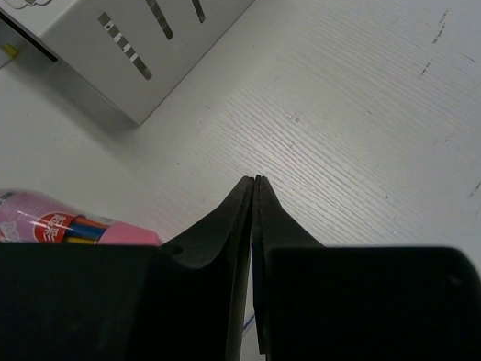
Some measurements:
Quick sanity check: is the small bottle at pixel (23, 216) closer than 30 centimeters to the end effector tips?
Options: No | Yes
Yes
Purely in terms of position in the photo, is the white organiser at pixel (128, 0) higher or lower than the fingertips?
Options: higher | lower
higher
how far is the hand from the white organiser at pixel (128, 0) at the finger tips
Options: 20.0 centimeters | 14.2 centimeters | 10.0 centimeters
14.2 centimeters
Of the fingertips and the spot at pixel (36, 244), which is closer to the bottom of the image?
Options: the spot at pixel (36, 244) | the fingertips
the spot at pixel (36, 244)
